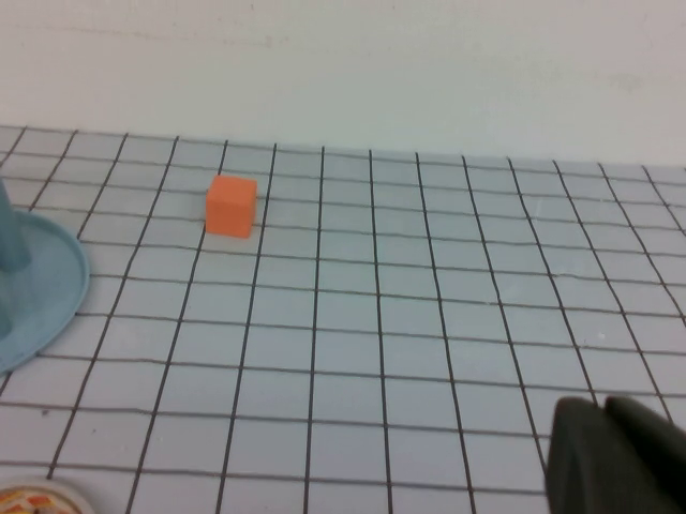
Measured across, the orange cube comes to 1.5in.
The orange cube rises 1.4in from the tabletop.
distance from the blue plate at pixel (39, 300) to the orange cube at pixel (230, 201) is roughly 6.2in
